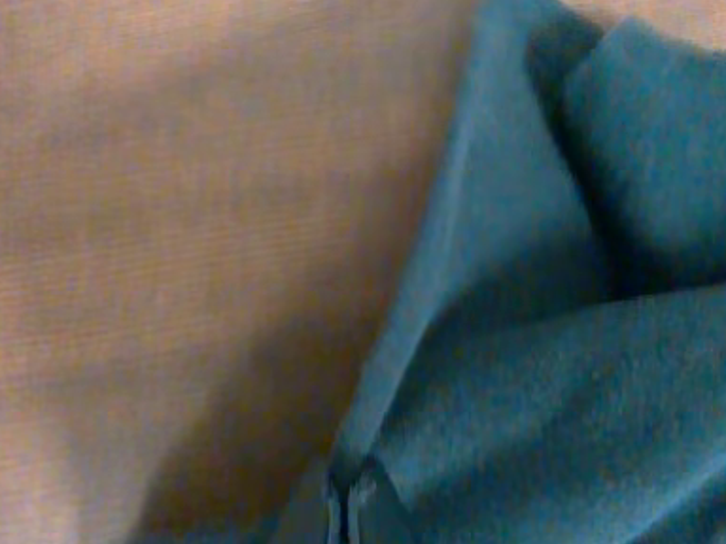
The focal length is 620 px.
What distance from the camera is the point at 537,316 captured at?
189mm

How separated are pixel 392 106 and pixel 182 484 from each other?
0.14 m

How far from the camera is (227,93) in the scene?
0.647ft

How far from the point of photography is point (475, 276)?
188mm

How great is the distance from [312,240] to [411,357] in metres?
0.05

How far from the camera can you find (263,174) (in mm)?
196

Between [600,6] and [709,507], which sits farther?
[600,6]

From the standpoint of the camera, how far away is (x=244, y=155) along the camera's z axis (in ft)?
0.64

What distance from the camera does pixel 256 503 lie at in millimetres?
187

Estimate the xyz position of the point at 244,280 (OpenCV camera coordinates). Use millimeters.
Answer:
(-37, 3, 193)

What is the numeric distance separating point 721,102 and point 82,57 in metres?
0.20

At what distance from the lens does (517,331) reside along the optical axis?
18.3 cm

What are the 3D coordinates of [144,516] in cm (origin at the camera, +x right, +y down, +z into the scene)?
(-6.7, 7.5, 18.6)

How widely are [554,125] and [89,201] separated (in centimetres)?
14.9

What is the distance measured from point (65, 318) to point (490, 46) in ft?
0.52

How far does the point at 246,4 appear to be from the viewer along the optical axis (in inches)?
7.86

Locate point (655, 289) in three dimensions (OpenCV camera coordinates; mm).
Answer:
(91, 6, 192)

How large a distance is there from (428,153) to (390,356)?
6.6cm

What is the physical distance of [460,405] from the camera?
17.5 cm
